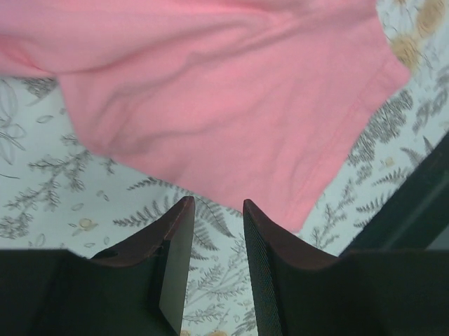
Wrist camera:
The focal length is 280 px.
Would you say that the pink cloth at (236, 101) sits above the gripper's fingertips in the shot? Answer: Yes.
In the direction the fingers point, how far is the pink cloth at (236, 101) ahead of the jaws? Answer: Around 8.0 centimeters to go.
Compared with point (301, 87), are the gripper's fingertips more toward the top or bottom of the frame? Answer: The gripper's fingertips are closer to the bottom edge than point (301, 87).
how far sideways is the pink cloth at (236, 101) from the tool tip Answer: Just about 1.3 centimeters right.
